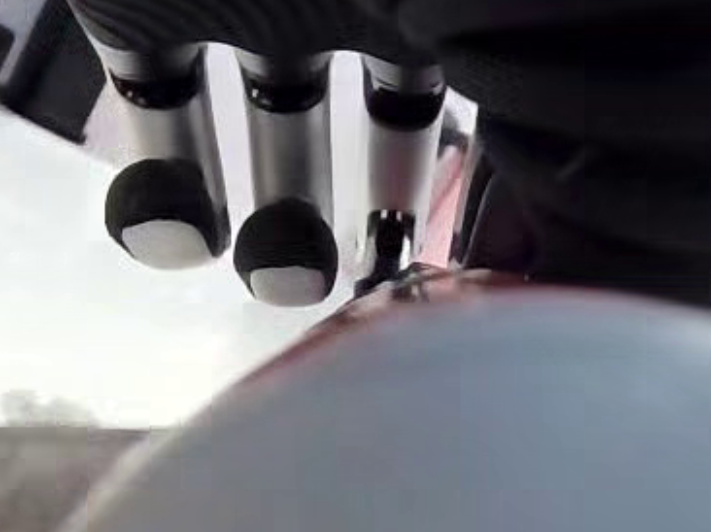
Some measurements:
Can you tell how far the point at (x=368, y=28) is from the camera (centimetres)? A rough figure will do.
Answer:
7
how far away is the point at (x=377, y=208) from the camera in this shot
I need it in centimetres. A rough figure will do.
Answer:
16
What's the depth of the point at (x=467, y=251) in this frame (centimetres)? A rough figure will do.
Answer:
10
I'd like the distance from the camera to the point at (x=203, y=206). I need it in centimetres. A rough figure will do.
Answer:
13
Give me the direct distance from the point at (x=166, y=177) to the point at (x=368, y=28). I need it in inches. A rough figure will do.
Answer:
3
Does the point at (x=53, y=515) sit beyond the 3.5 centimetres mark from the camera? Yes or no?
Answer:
Yes.
